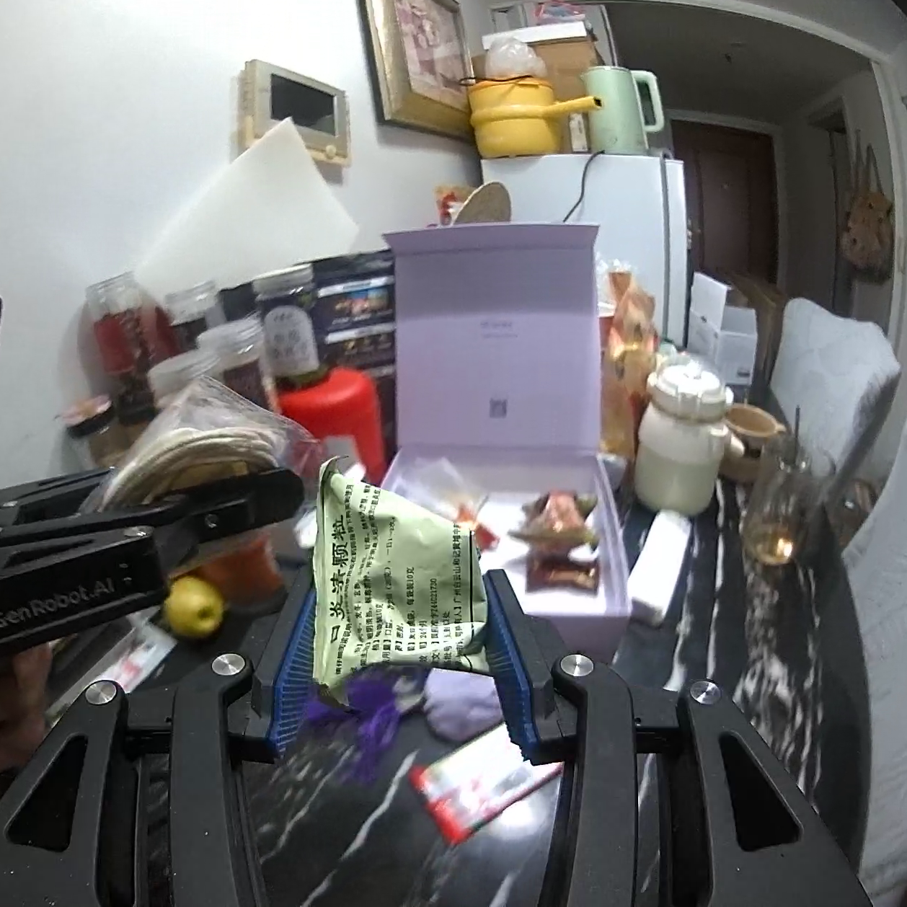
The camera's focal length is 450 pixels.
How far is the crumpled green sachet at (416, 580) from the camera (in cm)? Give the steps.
Real size ≈ 4.2 cm
Edges: (313, 580), (481, 580)
Apparent size = 481 - 313 = 168 px
Distance = focal length * real size / apparent size = 450 * 4.2 / 168 = 11.2 cm
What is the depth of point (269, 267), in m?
0.540
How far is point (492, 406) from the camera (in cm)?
46.3
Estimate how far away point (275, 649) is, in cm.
8.3
